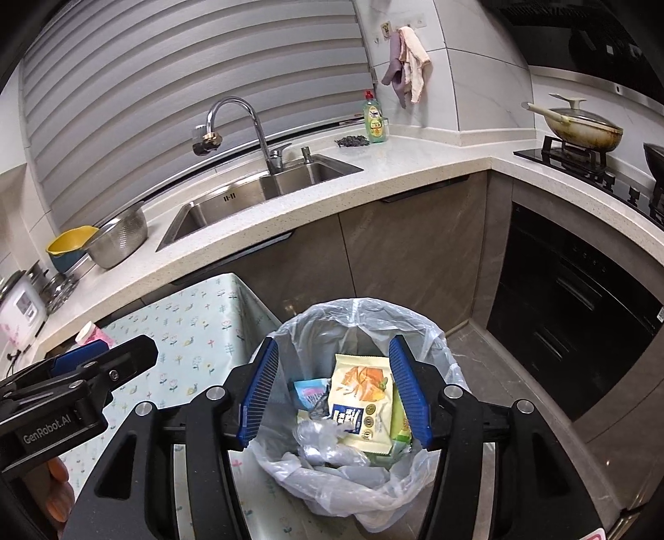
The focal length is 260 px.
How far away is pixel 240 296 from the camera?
444 millimetres

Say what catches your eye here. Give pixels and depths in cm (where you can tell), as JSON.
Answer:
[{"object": "crumpled clear plastic bag", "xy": [320, 436]}, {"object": "floral cloth", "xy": [187, 324], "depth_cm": 38.9}, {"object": "blue wrapper", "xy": [309, 393], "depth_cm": 36.4}, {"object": "pink paper cup", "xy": [93, 335]}, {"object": "orange-and-white snack packet", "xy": [359, 399], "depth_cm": 32.2}]

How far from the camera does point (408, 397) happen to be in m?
0.088

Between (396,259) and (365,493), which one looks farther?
(396,259)

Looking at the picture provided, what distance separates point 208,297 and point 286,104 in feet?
2.857

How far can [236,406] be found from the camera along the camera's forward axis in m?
0.075

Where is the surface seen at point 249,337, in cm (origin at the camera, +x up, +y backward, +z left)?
(-9.3, -38.9, 13.4)

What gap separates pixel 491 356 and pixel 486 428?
110.2cm

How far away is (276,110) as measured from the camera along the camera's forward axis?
0.872m

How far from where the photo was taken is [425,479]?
0.160 metres

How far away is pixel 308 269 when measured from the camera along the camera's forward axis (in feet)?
1.970

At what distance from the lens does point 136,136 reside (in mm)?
687

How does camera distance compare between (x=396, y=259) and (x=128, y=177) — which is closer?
(x=396, y=259)

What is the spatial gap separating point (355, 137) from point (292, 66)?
0.419m

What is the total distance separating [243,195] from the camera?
89.4cm

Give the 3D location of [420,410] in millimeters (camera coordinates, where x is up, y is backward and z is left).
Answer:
(-44, -74, -29)

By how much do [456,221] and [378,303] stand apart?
521mm

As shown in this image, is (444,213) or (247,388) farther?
(444,213)
